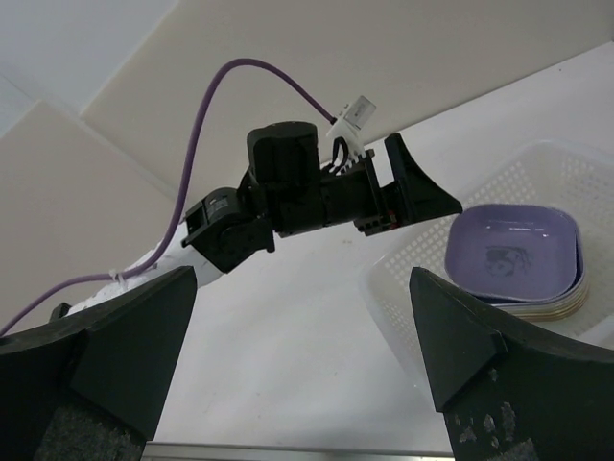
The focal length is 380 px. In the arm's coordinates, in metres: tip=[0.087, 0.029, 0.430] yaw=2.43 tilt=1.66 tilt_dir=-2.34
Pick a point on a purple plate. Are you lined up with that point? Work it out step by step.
Purple plate: at (510, 252)
Going straight down, the gripper lands: below the image
Error right in the image ≈ 0.072 m
Error up in the image ≈ 0.247 m
Image right, in the arm's axes = (cos(yaw), sin(yaw)) = (cos(2.43), sin(2.43)) = (-0.757, 0.653)
Image up, in the arm's axes = (-sin(yaw), cos(yaw)) = (-0.653, -0.757)
Move = error right × image right + error up × image up = 0.072 × (-0.757, 0.653) + 0.247 × (-0.653, -0.757) = (-0.216, -0.140) m
New position = tip + move = (0.087, 0.029) + (-0.216, -0.140) = (-0.129, -0.111) m
Length of the move = √((-0.216)² + (-0.140)²) = 0.257 m
Lined up (within 0.02 m)? 0.257 ≥ 0.02, so no
